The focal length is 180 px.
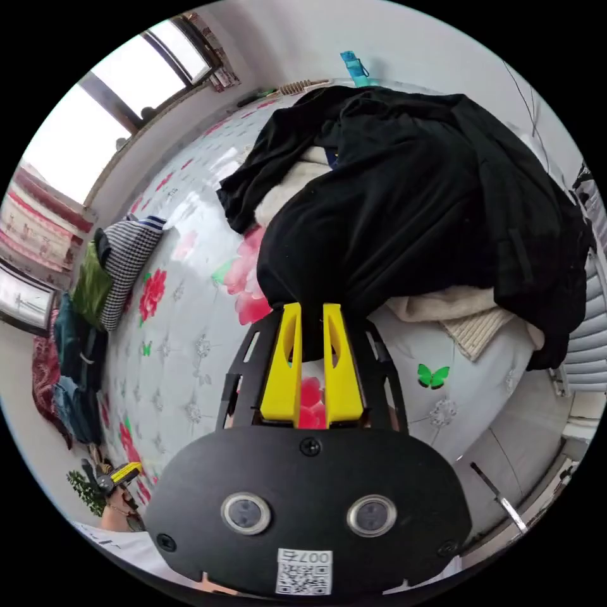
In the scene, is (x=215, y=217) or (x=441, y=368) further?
(x=215, y=217)

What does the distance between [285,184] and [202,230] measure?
9.86 inches

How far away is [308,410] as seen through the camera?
0.23 m

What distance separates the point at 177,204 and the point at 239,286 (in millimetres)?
564

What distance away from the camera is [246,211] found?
0.34 metres

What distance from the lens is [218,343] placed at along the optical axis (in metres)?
0.30

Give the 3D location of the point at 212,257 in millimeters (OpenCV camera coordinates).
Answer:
(-207, -116, 361)

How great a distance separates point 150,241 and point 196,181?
1.003 feet

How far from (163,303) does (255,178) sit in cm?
39.0

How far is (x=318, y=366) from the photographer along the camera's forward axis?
0.24 metres

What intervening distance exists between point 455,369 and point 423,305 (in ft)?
0.33

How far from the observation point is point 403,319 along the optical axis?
210 mm

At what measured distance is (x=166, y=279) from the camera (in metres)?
0.40

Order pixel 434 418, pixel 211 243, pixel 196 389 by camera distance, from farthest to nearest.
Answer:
pixel 211 243
pixel 196 389
pixel 434 418

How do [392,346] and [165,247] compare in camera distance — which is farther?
[165,247]

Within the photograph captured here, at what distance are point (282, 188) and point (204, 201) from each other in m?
0.31

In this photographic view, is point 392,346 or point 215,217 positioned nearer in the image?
point 392,346

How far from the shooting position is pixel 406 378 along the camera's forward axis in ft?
0.65

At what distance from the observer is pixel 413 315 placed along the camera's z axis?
20.0 cm

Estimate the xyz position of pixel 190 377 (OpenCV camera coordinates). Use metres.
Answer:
(-0.229, 0.136, 0.301)

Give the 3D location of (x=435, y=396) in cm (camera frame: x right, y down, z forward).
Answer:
(17.2, 11.3, 17.9)

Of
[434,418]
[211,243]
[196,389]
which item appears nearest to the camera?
[434,418]

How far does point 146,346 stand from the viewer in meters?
0.37
